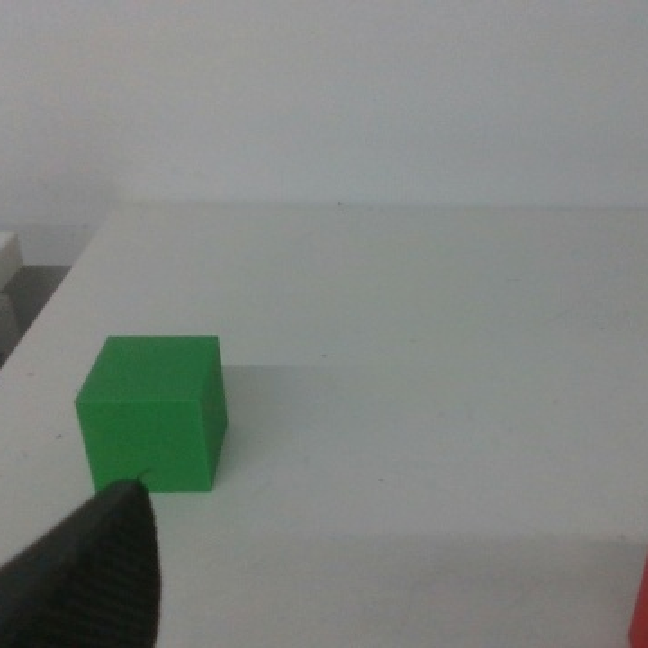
Q: What's the spacing between the jaw tips and the green cube?
A: 244 mm in a straight line.
